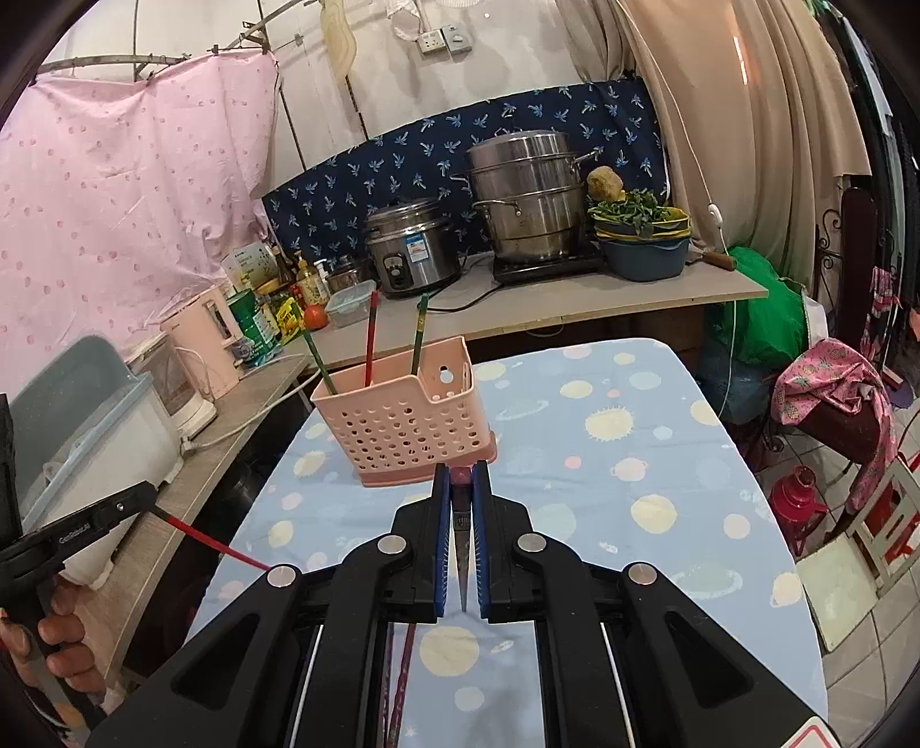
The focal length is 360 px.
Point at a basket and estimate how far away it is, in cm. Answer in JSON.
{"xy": [403, 424], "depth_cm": 39.5}
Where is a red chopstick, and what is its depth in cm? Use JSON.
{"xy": [368, 367], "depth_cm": 42.1}
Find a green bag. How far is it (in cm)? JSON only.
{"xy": [762, 346], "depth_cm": 66.2}
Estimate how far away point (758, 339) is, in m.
0.66
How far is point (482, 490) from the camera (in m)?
0.10
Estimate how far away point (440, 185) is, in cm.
105.0
